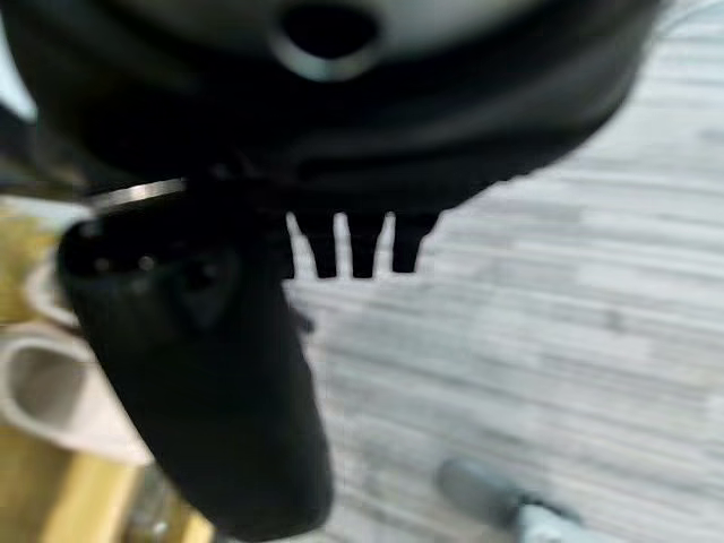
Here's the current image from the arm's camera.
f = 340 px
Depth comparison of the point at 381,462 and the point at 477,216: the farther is the point at 477,216.
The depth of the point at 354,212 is 6 centimetres.
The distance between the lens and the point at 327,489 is 10 centimetres.
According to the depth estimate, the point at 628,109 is 60 centimetres from the camera.
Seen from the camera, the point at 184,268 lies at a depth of 5 centimetres.
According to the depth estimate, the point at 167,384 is 6 centimetres from the camera.
